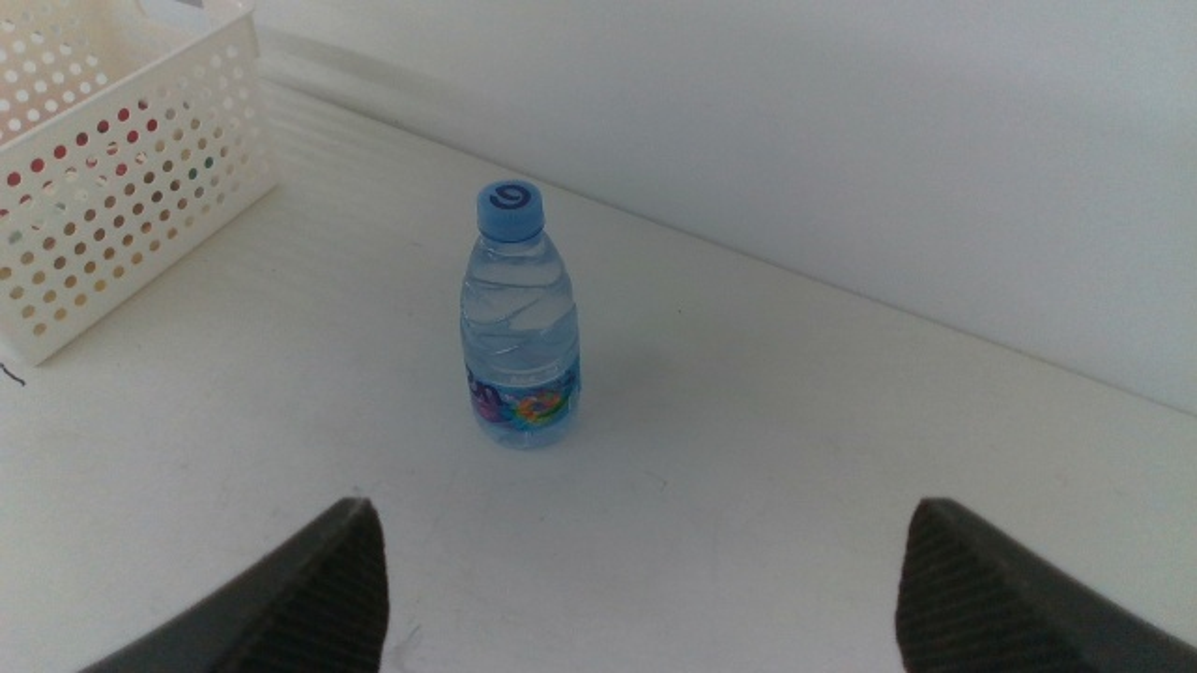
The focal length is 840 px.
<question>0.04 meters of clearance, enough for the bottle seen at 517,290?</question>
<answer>No.</answer>
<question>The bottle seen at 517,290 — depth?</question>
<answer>423 millimeters.</answer>
